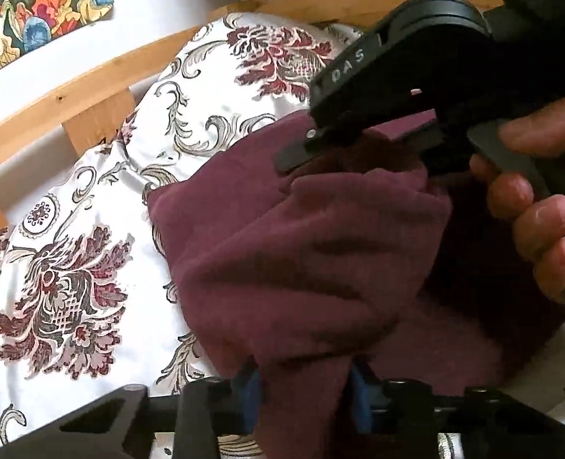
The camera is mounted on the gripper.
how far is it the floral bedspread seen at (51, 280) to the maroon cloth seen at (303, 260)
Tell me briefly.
Around 0.281 m, point to point.
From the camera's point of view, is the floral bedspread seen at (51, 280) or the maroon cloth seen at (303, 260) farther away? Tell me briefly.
I'd go with the floral bedspread.
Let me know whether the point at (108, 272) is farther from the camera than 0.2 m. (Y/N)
Y
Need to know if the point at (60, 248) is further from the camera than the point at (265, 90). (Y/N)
N
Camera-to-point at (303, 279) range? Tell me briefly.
0.140 m, roughly.
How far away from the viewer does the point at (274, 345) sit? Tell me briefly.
0.133 m.
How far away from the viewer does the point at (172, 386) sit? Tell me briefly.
That's 0.216 m.
